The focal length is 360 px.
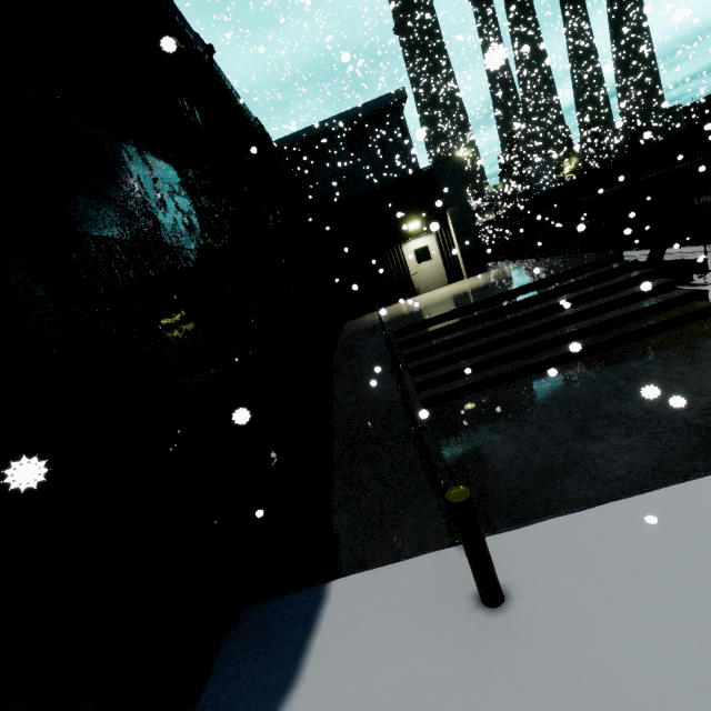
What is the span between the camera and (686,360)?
6164 mm

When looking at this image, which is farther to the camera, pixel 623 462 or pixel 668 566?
pixel 623 462

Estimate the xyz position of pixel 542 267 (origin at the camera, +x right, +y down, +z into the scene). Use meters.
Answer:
(6.12, -2.89, 11.62)

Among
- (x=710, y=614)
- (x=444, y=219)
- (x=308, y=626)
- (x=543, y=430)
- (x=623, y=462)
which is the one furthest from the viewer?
(x=444, y=219)

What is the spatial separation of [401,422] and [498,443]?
1.64m

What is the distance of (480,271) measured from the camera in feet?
52.2

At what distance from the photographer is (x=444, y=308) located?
10680 mm

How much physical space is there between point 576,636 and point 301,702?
7.68ft

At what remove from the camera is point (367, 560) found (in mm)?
4367

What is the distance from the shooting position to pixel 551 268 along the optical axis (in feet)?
35.4

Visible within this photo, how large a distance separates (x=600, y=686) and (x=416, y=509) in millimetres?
2463

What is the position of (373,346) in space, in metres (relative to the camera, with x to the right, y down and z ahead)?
(0.50, -0.26, 9.72)

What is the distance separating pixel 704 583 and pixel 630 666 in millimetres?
979

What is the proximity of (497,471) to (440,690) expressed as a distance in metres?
2.88

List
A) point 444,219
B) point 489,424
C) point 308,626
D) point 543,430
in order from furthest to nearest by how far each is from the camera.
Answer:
point 444,219 > point 489,424 > point 543,430 > point 308,626

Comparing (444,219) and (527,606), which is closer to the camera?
(527,606)

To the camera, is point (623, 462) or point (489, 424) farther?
point (489, 424)

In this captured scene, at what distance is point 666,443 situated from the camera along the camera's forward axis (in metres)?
4.50

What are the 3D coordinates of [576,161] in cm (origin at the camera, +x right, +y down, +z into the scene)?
(4338, -3814, 6994)

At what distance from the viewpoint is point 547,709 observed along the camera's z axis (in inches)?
96.7

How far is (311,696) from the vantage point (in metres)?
3.07

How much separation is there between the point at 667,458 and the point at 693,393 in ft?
5.62

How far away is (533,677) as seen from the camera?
2.65m
